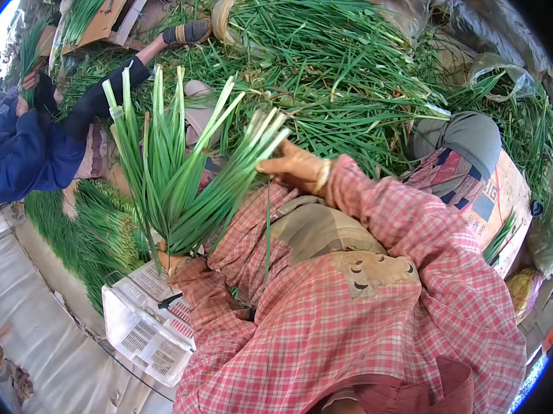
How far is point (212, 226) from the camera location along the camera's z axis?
0.331m

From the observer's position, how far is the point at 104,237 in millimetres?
695

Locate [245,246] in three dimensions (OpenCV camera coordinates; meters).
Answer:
(-0.050, 0.065, 0.343)

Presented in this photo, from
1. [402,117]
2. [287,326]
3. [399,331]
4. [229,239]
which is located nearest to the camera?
[399,331]

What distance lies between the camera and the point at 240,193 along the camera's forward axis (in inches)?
12.58

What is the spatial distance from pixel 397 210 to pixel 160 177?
334mm

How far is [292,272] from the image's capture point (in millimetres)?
273

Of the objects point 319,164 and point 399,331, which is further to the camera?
point 319,164

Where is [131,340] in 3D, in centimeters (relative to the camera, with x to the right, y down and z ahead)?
(-80.8, 76.7, 81.2)

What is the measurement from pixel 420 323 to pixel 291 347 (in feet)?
0.448

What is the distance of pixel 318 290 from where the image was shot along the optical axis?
202 millimetres

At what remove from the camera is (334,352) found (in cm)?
14.7

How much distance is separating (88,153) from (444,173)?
1103 mm

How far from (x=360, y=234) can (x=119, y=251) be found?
2.979ft

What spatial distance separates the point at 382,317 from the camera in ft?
0.536

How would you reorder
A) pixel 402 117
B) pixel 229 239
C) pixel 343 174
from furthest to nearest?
pixel 402 117
pixel 229 239
pixel 343 174

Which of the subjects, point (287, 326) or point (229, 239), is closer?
point (287, 326)

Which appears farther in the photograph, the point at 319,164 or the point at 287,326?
the point at 319,164

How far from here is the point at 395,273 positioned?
0.185 meters

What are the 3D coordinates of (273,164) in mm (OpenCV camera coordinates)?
(-4, -61, 305)

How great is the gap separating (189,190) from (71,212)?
1.307 meters

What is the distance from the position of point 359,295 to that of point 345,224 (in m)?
0.121

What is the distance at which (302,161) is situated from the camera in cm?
30.6
